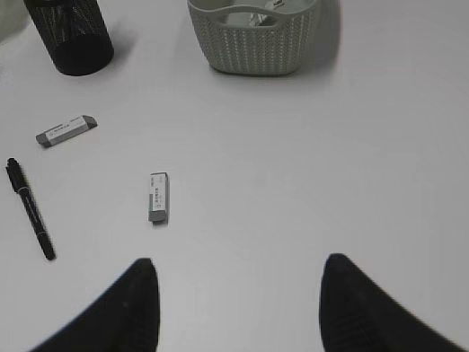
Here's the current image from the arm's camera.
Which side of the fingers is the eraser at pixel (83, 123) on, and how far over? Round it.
left by 17 centimetres
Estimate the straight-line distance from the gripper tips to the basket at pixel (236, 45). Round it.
41 centimetres
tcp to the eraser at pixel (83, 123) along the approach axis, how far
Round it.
38 centimetres
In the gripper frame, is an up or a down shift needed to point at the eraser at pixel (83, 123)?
down
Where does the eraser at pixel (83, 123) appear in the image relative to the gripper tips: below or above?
above
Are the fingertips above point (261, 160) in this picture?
no
